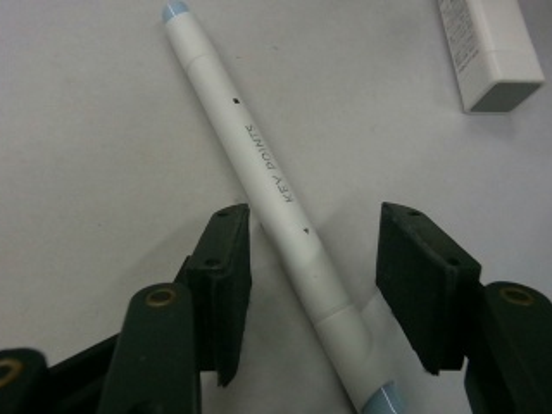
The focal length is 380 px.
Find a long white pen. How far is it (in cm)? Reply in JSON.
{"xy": [344, 333], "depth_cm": 9.8}
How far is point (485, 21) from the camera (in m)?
0.129
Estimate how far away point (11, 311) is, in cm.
10.2
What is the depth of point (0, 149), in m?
0.119
